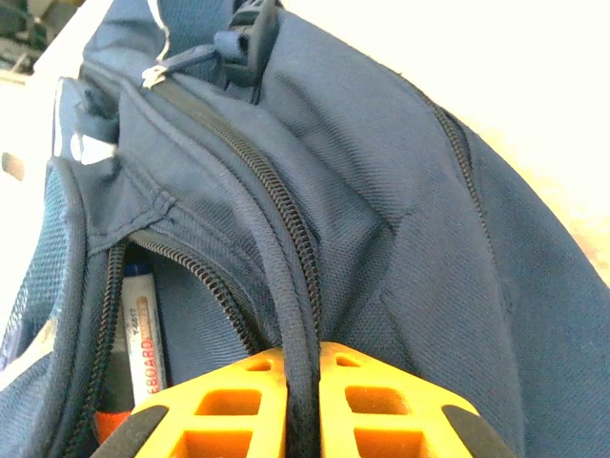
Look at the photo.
| sideways offset of the zipper near column 257, row 181 from fingertips (millimeters) | left 13 |
| the zipper near column 257, row 181 forward distance from tips along the tool axis (millimeters) | 25 |
